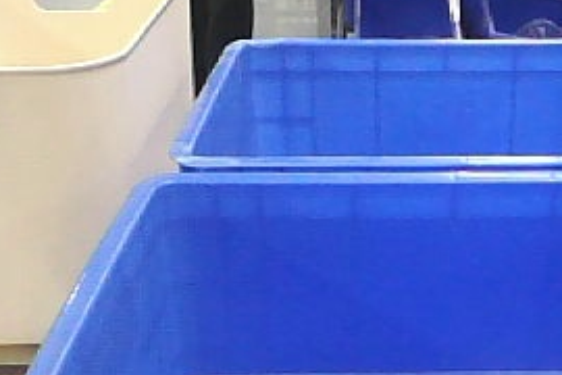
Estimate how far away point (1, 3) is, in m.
1.045
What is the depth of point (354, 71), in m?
1.016
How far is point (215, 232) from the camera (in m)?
0.704
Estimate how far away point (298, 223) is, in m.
0.703
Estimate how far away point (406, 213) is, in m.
0.702
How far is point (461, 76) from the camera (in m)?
1.020
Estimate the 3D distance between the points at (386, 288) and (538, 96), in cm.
37.6
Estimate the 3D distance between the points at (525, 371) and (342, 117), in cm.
39.6
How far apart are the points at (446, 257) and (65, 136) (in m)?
0.283
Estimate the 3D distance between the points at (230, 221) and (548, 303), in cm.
23.2
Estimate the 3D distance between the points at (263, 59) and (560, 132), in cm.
30.7
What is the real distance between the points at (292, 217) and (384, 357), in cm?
12.9
